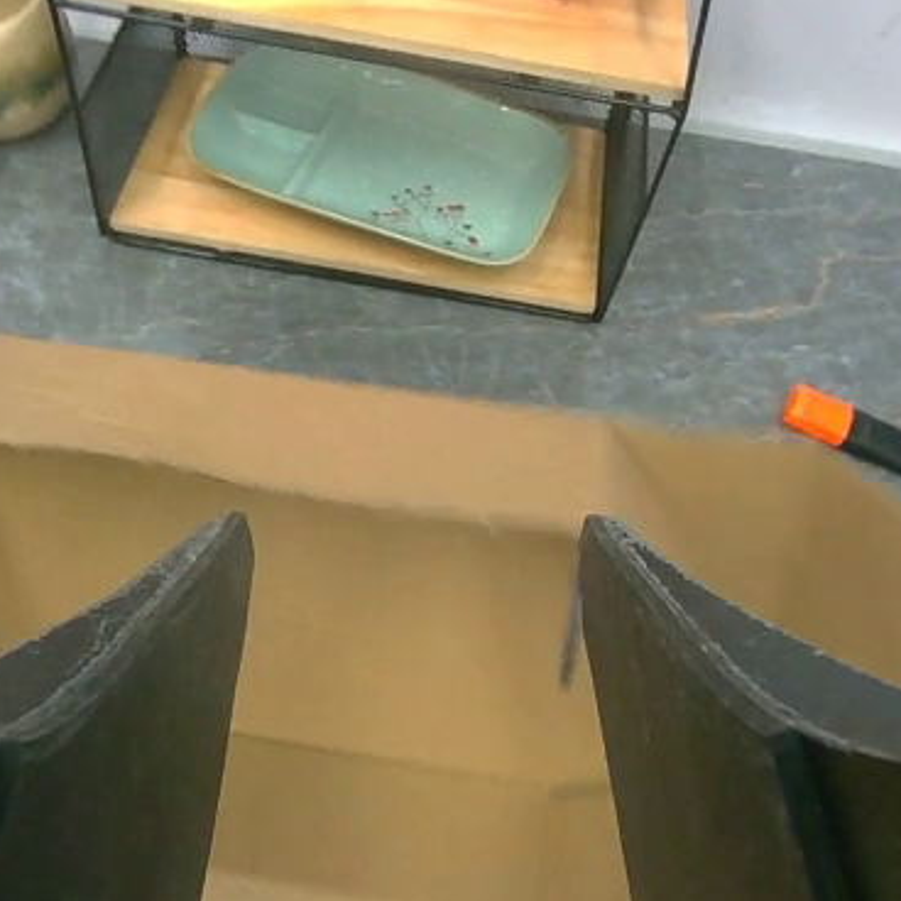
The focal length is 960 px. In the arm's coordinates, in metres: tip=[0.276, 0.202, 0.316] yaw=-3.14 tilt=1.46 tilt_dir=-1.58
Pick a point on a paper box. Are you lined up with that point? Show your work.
Paper box: pixel (417, 821)
Spot straight below the gripper: (370, 856)
Error right in the picture ~ 0.019 m
Error up in the picture ~ 0.013 m
Picture right, in the arm's axes = (cos(yaw), sin(yaw)) = (cos(-3.14), sin(-3.14)) = (-1.000, -0.002)
Picture up, in the arm's axes = (-sin(yaw), cos(yaw)) = (0.002, -1.000)
Move = error right * picture right + error up * picture up = 0.019 * (-1.000, -0.002) + 0.013 * (0.002, -1.000) = (-0.019, -0.013) m
Goal = tip + move = (0.276, 0.202) + (-0.019, -0.013) = (0.257, 0.189) m
Length of the move = sqrt((-0.019)**2 + (-0.013)**2) = 0.023 m
Lined up (within 0.02 m)? 0.023 >= 0.02, so no
